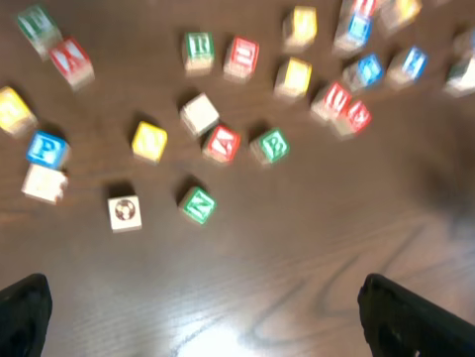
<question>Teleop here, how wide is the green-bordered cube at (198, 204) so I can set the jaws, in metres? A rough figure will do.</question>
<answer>For the green-bordered cube at (198, 204), the width is 0.03 m.</answer>
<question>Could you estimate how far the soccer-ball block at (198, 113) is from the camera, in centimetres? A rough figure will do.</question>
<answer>The soccer-ball block at (198, 113) sits 35 cm from the camera.</answer>
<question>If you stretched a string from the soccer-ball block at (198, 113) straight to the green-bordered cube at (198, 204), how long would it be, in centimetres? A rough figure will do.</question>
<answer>Going straight from the soccer-ball block at (198, 113) to the green-bordered cube at (198, 204) covers 10 cm.</answer>
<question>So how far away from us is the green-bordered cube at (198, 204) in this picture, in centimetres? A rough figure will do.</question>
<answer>The range from the camera to the green-bordered cube at (198, 204) is 35 cm.</answer>
